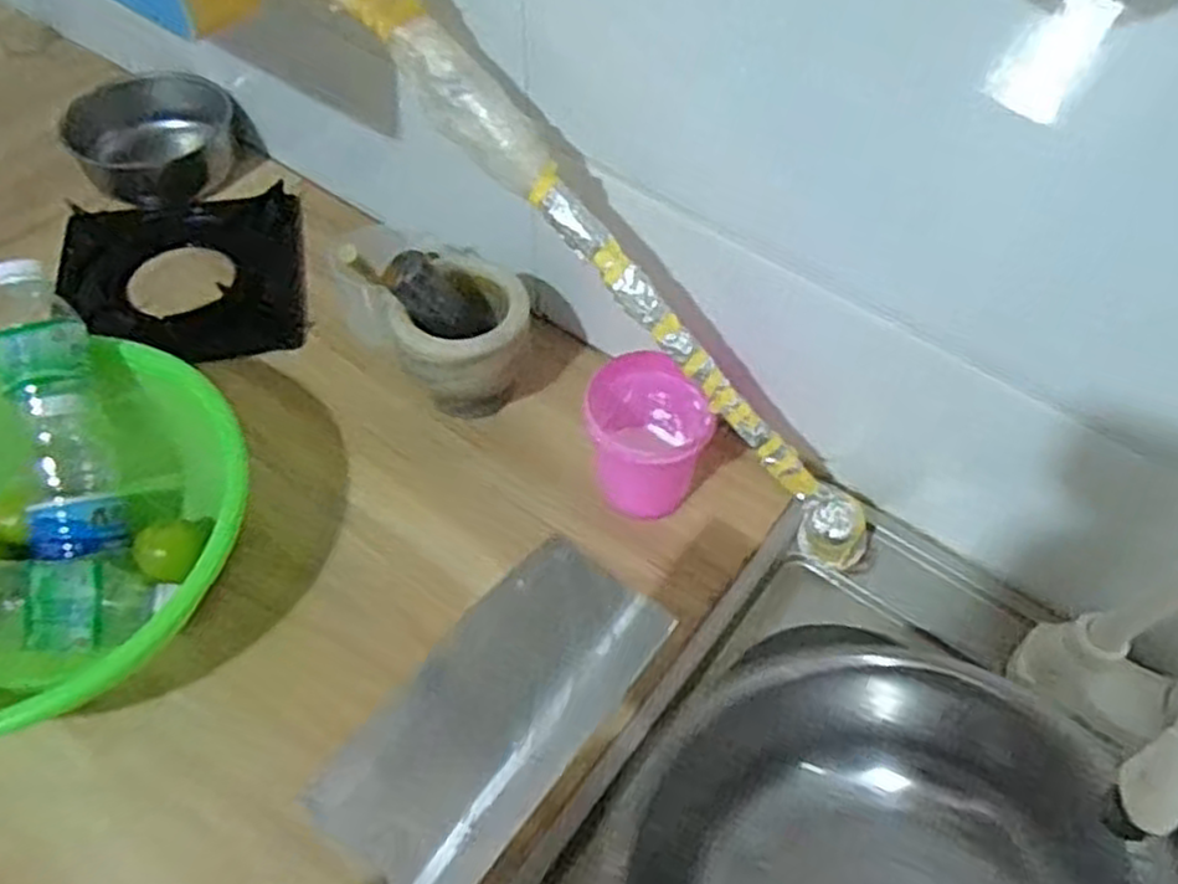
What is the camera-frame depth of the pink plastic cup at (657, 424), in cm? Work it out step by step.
Opposite edges: (652, 350), (651, 520)
Actual size across the view ≈ 13.2 cm
Apparent size = √((652 − 651)² + (520 − 350)²) = 170 px
Focal length ≈ 890 px
Distance = focal length × actual size / apparent size = 890 × 13.2 / 170 = 69.1 cm
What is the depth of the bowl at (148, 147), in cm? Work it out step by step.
Opposite edges: (59, 136), (238, 136)
Actual size across the view ≈ 18.2 cm
Apparent size = 238 − 59 = 179 px
Distance = focal length × actual size / apparent size = 890 × 18.2 / 179 = 90.5 cm
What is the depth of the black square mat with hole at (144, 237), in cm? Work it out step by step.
Opposite edges: (55, 274), (306, 272)
Actual size across the view ≈ 22.9 cm
Apparent size = √((306 − 55)² + (274 − 272)²) = 251 px
Distance = focal length × actual size / apparent size = 890 × 22.9 / 251 = 81.2 cm
